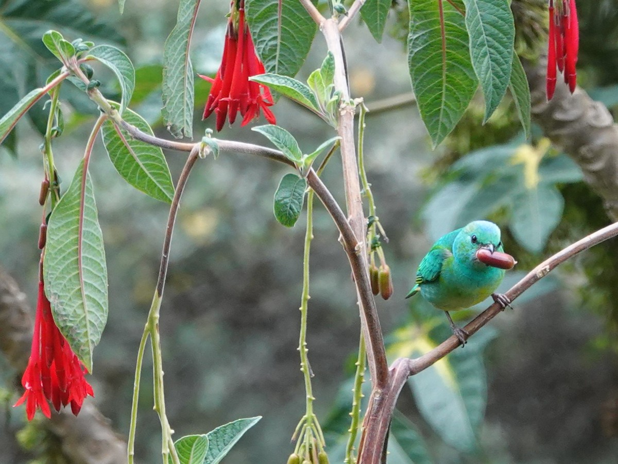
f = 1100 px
Question: Do you know how wide the green stem at (304, 315) is?
Answer: 0.003 m

Question: What distance separates the green bird from the camera?
Answer: 0.743 m

Question: The green leaf at (78, 267) — real length?
Answer: 0.113 m

Question: Please determine how far apart the green leaf at (78, 267) and the green stem at (304, 315) are.
Answer: 0.130 m

Question: How long do you think the slender flower tube at (51, 367) is?
Answer: 0.076 m

Question: I'd like to know the distance between the slender flower tube at (51, 367) and the green bird at (463, 270).
Answer: 0.284 m

Question: How far does the green leaf at (78, 267) lie from the point of view of this shot?
Answer: 0.598 m

